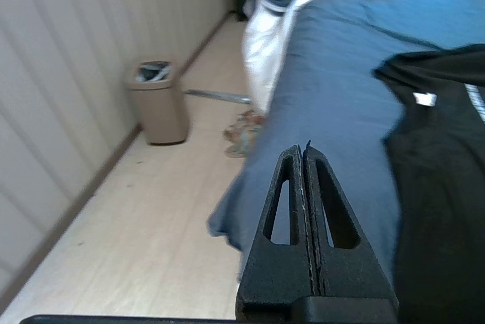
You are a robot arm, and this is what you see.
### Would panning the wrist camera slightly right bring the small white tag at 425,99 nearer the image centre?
yes

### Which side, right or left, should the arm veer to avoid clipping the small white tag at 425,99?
left

